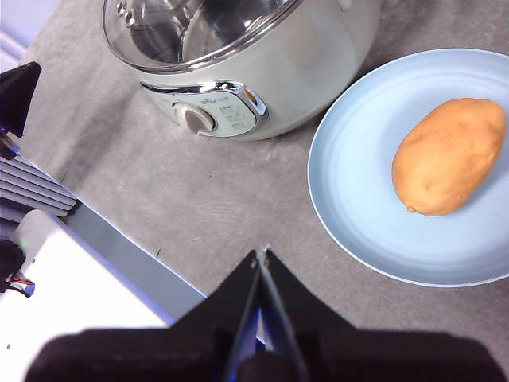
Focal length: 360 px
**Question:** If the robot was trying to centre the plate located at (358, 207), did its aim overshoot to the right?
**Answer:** no

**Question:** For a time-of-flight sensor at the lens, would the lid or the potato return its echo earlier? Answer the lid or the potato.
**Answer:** the potato

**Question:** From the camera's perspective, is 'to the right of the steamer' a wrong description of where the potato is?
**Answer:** no

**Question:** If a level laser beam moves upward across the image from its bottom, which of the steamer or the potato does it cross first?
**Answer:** the potato

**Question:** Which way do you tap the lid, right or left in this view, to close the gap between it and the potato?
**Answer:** right

